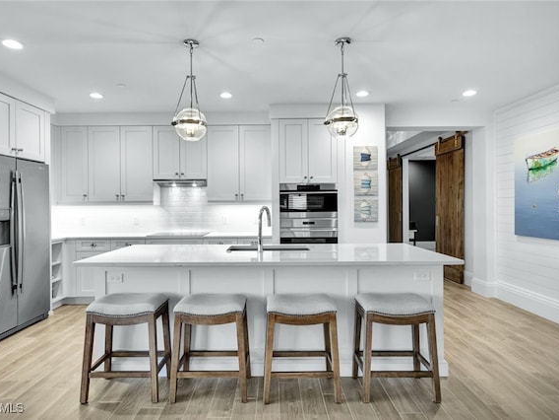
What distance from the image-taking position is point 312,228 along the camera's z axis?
478cm

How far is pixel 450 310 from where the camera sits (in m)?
4.52

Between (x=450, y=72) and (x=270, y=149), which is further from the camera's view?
(x=270, y=149)

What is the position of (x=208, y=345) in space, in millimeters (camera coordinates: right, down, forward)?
(-533, 1009, 2726)

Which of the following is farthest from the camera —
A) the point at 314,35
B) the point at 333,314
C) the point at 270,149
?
the point at 270,149

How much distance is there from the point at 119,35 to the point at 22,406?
106 inches

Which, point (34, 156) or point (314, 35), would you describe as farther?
point (34, 156)

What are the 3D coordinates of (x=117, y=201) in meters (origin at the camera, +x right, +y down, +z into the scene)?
(-2.31, -0.12, 5.18)

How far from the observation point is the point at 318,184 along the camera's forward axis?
4.81 m

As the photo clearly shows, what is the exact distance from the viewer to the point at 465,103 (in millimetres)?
4803

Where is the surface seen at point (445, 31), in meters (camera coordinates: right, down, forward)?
(1.26, -1.36, 2.82)

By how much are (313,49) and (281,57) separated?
31 centimetres

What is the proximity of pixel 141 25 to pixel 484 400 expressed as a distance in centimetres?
349

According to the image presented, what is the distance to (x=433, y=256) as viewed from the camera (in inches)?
105

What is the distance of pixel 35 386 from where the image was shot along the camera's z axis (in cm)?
258

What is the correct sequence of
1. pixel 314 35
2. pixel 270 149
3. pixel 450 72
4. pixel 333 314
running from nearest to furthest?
pixel 333 314
pixel 314 35
pixel 450 72
pixel 270 149

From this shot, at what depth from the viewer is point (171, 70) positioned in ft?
11.6

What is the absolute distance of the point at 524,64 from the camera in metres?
3.49

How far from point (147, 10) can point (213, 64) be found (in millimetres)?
1007

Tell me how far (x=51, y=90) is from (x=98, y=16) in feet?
6.67

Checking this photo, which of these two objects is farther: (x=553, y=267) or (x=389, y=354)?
(x=553, y=267)

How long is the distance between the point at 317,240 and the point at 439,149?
10.4 feet

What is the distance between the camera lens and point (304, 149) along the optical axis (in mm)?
4791
